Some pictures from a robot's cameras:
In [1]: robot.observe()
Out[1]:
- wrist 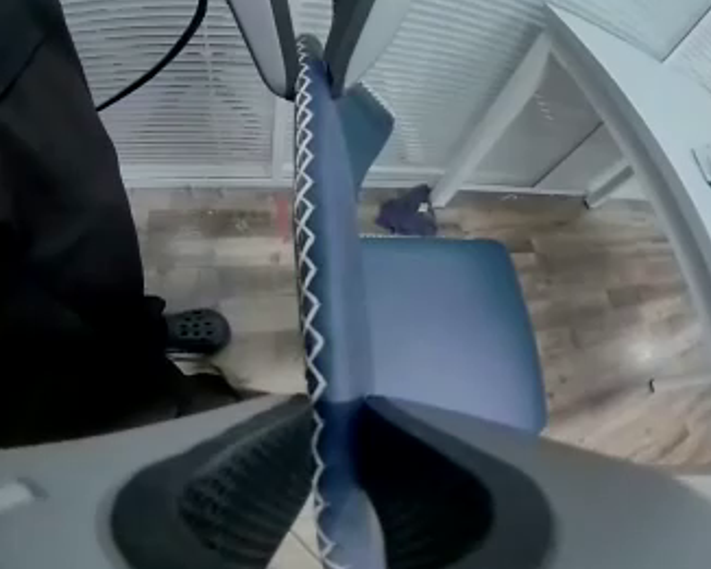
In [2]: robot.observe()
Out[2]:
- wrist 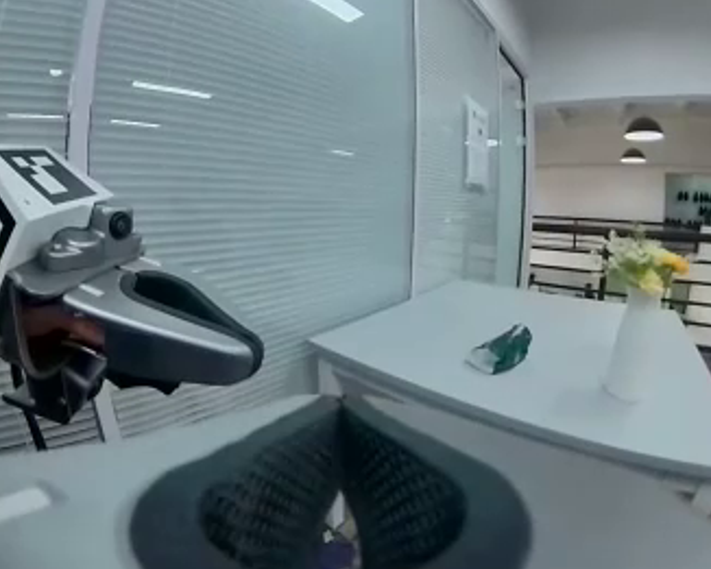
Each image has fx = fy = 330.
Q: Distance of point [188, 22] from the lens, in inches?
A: approx. 20.8 inches
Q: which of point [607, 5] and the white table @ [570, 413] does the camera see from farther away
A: point [607, 5]
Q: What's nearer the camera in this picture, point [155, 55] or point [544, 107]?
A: point [155, 55]
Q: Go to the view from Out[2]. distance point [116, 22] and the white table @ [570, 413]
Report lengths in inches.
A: approx. 46.1 inches
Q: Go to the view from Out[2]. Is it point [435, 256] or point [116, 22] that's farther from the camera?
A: point [435, 256]
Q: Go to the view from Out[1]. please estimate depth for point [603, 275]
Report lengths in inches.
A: approx. 51.5 inches
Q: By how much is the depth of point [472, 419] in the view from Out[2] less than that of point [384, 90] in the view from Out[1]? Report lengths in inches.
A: 4.1 inches
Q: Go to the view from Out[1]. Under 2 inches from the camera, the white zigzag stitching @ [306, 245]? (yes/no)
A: no
